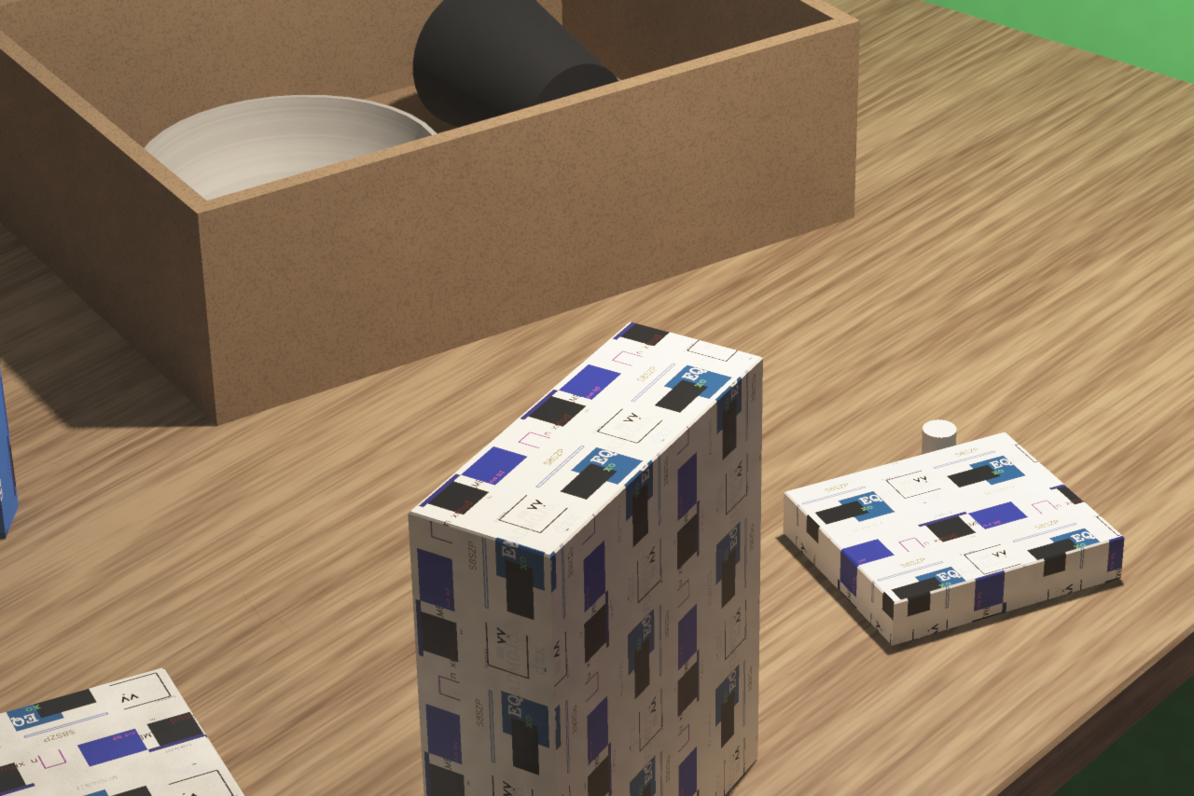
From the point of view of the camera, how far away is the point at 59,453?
152.5cm

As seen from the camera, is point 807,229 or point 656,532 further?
point 807,229

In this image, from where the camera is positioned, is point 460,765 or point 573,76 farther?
point 573,76

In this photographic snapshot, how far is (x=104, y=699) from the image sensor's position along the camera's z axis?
131.4cm

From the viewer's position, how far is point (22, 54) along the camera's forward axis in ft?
5.406

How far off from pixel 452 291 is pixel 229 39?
0.292 m

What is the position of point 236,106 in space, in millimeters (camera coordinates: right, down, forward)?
(-203, -164, 1732)

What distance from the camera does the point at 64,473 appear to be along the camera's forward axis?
4.948 feet

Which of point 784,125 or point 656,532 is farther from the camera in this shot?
point 784,125

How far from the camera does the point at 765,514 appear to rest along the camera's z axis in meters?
1.467

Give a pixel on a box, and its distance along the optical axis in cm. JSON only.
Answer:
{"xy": [951, 537], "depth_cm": 140.3}

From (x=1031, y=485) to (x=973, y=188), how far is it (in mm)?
356

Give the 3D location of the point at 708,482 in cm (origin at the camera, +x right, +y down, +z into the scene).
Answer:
(4.3, 3.3, 118.6)

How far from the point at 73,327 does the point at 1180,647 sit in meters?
0.617

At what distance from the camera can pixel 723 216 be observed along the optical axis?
1.674 meters

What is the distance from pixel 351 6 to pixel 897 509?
57.5cm

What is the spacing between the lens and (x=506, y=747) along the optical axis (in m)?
1.139

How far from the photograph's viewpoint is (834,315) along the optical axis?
163.2cm
